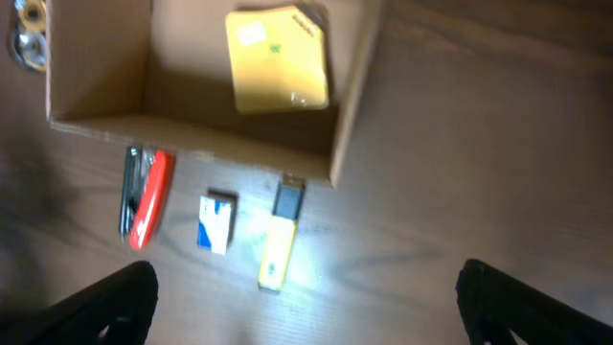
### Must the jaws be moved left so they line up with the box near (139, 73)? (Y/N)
Y

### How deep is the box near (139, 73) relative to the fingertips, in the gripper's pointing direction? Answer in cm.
21.2

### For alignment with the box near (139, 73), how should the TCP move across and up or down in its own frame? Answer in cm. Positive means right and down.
(-14.7, -3.6)

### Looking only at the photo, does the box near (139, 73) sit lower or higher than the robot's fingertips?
higher

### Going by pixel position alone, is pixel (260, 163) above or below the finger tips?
above

